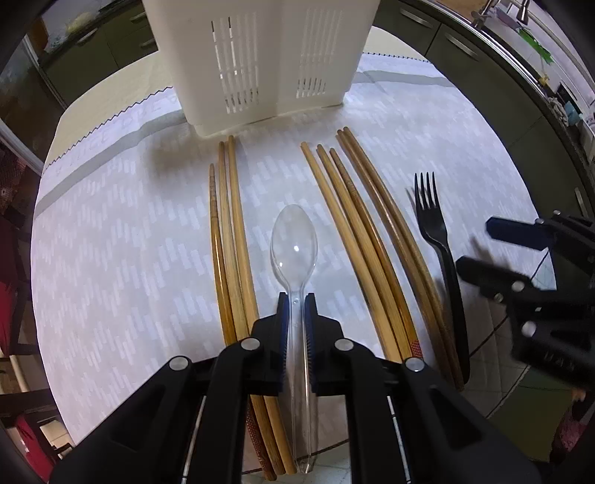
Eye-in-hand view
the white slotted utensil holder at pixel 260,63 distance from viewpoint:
4.3 in.
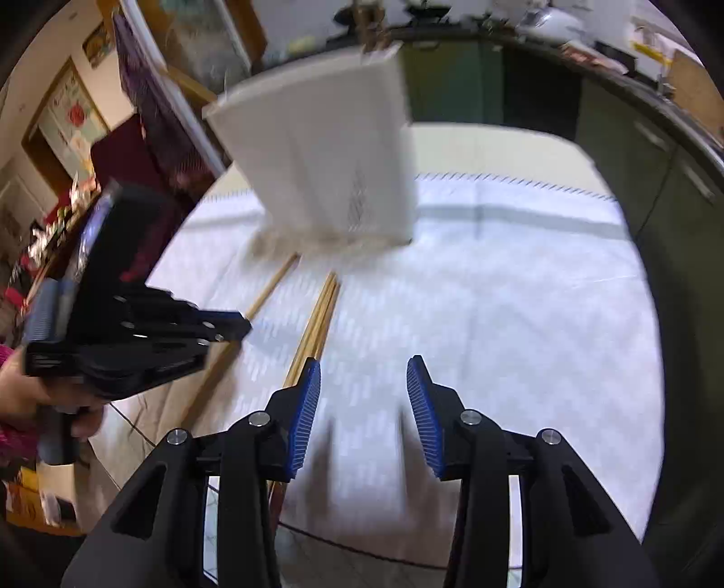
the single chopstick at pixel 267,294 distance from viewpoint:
9.9 in.
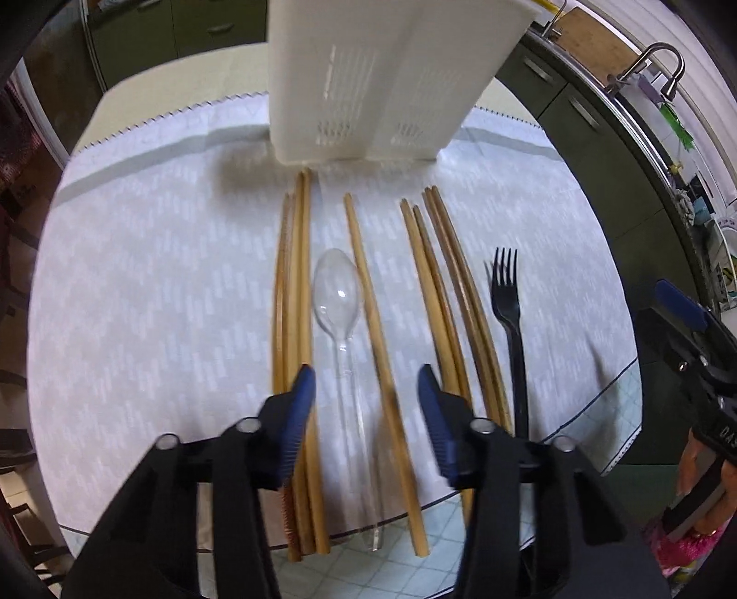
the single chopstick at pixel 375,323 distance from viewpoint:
6.4 in.
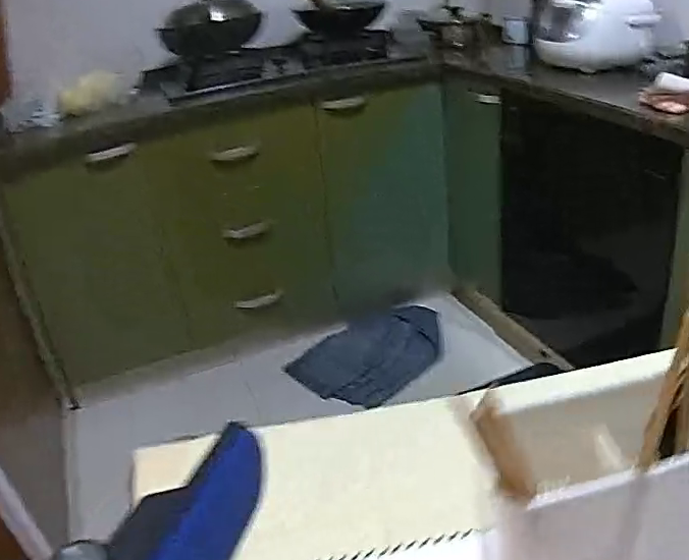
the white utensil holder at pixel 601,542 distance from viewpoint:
10.4 in.
